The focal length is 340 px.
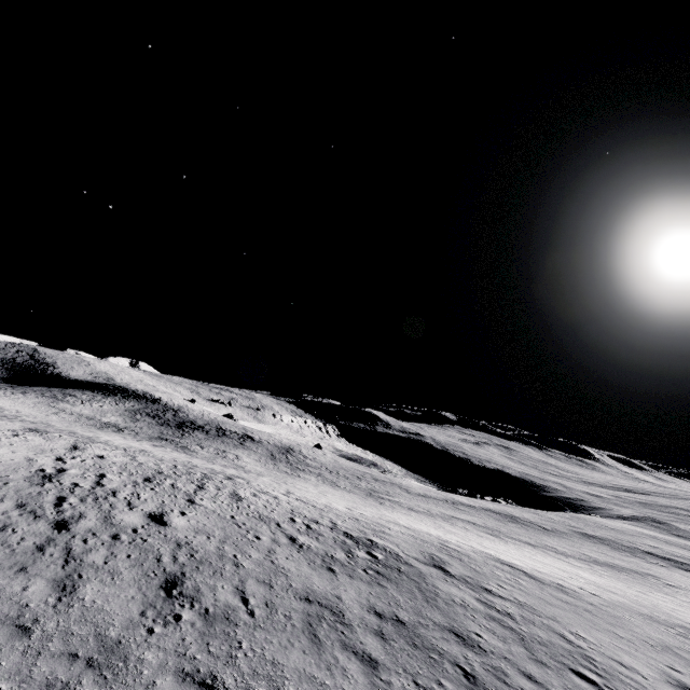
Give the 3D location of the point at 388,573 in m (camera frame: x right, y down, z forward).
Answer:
(1.74, 9.10, 13.77)

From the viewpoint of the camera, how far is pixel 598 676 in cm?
992

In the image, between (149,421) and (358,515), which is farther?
(149,421)

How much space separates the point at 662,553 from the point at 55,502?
63.1 metres

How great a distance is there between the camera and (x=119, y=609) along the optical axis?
8414 millimetres

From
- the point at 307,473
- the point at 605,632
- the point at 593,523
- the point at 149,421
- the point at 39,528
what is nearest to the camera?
the point at 39,528

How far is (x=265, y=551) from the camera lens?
13.1 meters

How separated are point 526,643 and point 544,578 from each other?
33.2 ft

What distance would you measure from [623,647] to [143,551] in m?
16.7

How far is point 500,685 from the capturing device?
8.67 meters

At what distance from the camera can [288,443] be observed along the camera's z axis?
7269 centimetres

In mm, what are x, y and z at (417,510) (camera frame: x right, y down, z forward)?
(8161, 18558, 38688)

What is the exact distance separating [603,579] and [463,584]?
1783cm

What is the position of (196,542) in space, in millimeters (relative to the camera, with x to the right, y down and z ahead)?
(-5361, 7155, 12477)

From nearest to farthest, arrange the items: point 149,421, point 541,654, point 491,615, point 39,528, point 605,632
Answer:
1. point 541,654
2. point 39,528
3. point 491,615
4. point 605,632
5. point 149,421

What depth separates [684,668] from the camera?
1148 cm

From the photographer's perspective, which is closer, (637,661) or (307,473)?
(637,661)

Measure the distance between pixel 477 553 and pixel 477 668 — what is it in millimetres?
13270

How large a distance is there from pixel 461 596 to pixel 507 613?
5.18 ft

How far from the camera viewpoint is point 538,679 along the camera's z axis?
9.21m

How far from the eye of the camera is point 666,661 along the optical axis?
11742 millimetres

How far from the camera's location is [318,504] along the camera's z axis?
24.2 m

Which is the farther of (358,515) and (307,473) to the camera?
(307,473)
